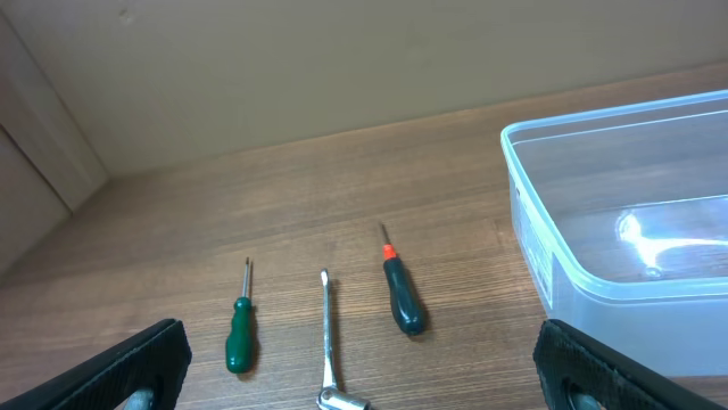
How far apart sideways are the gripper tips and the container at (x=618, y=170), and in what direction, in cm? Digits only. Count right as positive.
21.8
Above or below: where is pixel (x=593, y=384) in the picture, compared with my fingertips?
below
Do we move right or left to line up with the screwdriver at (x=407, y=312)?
right
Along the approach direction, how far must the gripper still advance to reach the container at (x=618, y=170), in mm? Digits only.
226
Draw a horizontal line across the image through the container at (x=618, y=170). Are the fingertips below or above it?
below
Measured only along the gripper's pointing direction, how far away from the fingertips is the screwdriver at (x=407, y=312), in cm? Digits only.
14.3
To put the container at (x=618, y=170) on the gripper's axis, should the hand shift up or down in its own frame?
down
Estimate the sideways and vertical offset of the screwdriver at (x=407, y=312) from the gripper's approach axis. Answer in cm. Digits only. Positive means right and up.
(3.3, -12.2)
